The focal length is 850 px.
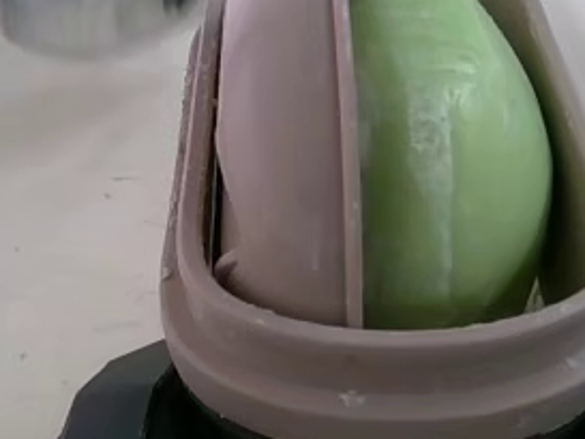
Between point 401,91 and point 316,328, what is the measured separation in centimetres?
2.4

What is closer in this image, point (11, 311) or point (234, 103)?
point (234, 103)

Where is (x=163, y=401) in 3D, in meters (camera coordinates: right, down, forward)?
(-0.011, 0.016, 0.074)

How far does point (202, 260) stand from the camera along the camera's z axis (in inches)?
2.77

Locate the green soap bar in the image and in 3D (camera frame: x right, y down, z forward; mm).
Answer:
(453, 142), at (14, -7, 72)

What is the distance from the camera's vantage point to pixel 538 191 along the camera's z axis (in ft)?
0.25

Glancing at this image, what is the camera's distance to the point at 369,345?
6.1 cm

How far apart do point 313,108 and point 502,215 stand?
19 millimetres

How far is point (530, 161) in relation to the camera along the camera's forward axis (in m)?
0.07

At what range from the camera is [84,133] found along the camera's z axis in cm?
24.0

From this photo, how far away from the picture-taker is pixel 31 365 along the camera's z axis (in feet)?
0.56

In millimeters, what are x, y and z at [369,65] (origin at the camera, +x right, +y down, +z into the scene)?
(7, -14, 76)

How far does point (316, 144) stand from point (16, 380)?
11.8cm

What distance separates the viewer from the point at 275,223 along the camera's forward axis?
0.229ft

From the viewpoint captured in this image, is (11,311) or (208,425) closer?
(208,425)

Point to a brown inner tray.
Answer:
(281, 142)

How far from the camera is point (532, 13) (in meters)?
0.09
